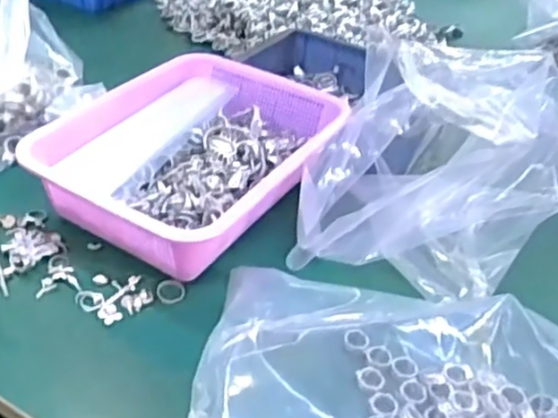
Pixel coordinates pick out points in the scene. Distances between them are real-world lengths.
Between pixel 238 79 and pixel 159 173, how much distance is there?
160 millimetres

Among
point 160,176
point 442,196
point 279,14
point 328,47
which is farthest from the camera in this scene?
point 279,14

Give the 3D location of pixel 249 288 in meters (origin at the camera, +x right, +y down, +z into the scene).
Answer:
(-0.025, 0.065, 0.559)

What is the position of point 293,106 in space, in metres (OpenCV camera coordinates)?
(0.015, -0.113, 0.742)

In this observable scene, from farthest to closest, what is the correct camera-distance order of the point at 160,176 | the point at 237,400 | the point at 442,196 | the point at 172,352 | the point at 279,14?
1. the point at 279,14
2. the point at 160,176
3. the point at 442,196
4. the point at 172,352
5. the point at 237,400

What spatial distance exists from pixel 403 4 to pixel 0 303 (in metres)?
0.830

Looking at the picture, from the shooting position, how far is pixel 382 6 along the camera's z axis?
1081mm

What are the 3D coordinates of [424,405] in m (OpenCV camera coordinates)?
(0.104, 0.142, 0.516)

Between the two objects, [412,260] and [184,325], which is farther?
[412,260]

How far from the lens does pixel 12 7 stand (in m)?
0.706

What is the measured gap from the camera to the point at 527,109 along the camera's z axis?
1.831 ft

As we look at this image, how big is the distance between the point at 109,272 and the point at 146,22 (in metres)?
0.570

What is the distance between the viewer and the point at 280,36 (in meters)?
0.880

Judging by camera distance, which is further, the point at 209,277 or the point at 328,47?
the point at 328,47

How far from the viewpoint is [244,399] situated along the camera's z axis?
46.5 cm

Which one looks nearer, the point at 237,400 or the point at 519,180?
the point at 237,400

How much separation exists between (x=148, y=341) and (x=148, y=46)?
1.887 ft

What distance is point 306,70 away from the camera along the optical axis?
2.935ft

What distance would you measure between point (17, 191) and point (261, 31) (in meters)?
0.465

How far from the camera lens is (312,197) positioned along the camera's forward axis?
0.639 meters

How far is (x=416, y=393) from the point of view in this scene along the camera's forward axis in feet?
1.720

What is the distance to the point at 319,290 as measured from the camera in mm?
568

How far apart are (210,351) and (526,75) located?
35.0 cm
